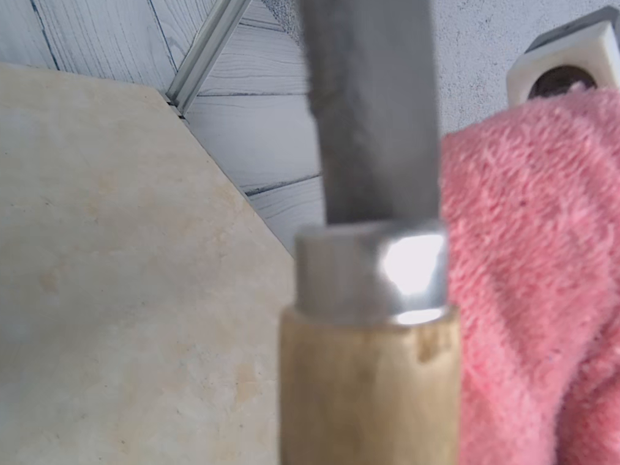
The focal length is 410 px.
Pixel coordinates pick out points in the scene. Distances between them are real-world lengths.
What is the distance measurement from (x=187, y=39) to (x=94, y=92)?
0.177 m

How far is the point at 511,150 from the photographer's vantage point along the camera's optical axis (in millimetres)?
78

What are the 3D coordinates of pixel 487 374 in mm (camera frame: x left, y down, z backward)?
(-33, 24, -70)

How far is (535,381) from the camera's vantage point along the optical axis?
0.241 feet

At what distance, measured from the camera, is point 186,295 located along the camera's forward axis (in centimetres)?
47.6

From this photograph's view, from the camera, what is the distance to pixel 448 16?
589 millimetres

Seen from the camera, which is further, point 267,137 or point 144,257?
point 267,137

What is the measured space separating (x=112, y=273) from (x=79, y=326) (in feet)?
0.230

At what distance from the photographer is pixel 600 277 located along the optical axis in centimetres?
7.3

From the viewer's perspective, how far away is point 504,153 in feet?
0.255

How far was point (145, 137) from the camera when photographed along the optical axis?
0.621 meters

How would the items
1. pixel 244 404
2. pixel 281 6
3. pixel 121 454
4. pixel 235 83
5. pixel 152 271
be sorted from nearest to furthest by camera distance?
pixel 121 454, pixel 244 404, pixel 152 271, pixel 281 6, pixel 235 83

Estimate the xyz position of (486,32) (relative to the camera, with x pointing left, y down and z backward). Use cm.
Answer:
(-24.4, -25.2, -57.0)

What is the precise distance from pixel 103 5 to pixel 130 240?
1.010 ft

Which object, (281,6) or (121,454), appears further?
(281,6)

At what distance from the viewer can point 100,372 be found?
355 mm

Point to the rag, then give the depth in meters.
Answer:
[567,307], 0.072 meters

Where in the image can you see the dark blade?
[362,53]
